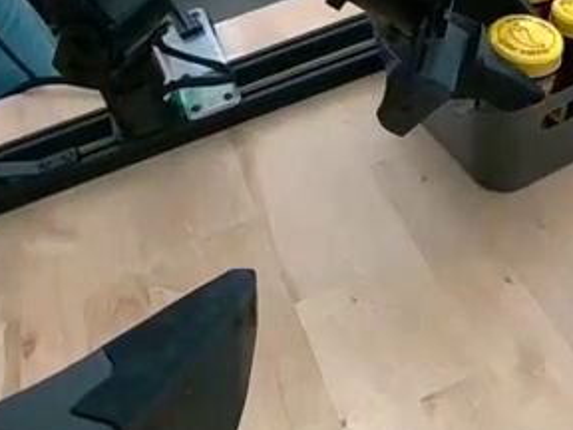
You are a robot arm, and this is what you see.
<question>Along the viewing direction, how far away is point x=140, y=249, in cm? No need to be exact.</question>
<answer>approx. 51 cm</answer>
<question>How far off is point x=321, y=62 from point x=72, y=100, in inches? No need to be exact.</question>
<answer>approx. 10 in</answer>
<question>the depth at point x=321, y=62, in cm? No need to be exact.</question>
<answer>approx. 60 cm</answer>
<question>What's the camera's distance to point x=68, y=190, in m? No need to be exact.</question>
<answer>approx. 0.59 m</answer>
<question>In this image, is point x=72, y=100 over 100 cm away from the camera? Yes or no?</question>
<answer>no</answer>
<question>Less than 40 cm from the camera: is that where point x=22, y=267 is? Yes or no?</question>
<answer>no</answer>
